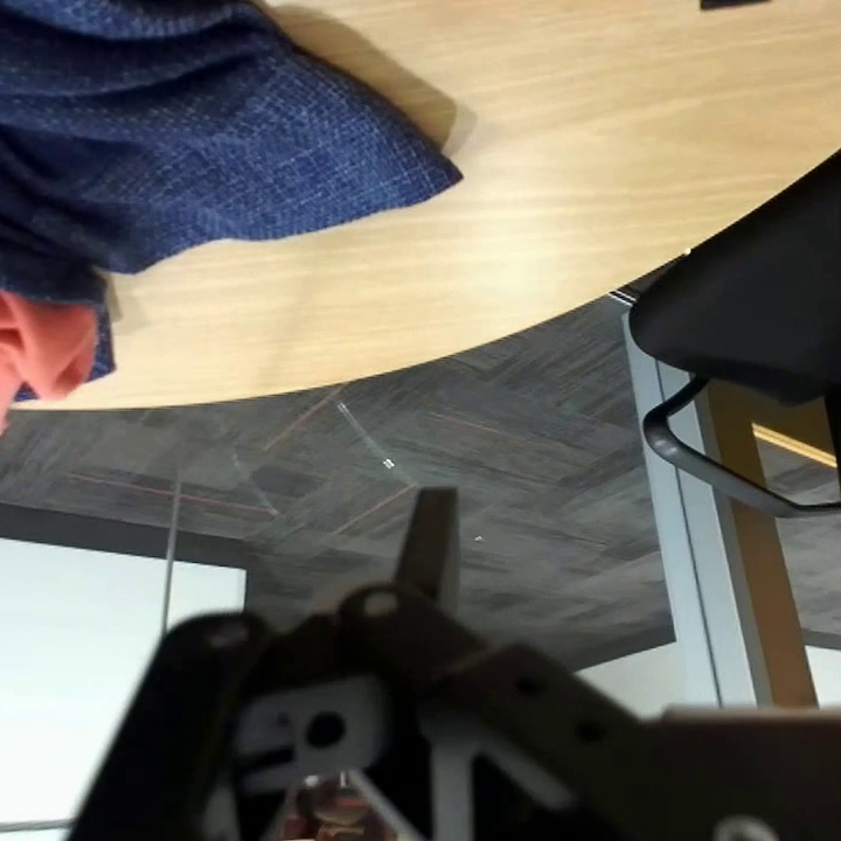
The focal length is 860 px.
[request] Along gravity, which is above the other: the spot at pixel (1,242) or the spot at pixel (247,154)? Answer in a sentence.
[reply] Of the spot at pixel (1,242) and the spot at pixel (247,154), the spot at pixel (1,242) is higher.
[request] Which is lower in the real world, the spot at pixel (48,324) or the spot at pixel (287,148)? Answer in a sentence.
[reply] Of the spot at pixel (48,324) and the spot at pixel (287,148), the spot at pixel (287,148) is lower.
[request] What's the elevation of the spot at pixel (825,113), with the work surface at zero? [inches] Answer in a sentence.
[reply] Relative to the work surface, the height of the spot at pixel (825,113) is 0 inches.
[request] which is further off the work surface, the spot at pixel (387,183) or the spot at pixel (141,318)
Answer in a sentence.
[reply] Of the spot at pixel (387,183) and the spot at pixel (141,318), the spot at pixel (387,183) is higher.
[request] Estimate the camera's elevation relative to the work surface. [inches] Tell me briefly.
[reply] The camera is 11 inches above the work surface.
